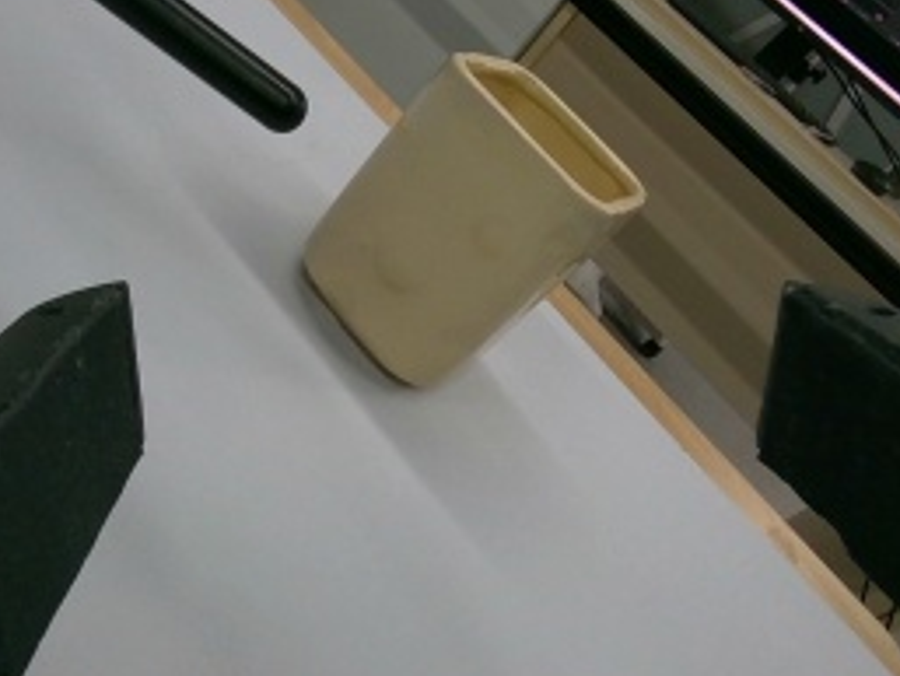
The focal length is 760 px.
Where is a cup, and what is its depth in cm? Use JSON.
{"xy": [467, 211], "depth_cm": 26.5}
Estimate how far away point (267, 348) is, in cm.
27.3
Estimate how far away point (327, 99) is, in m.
0.464
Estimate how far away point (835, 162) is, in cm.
123.8
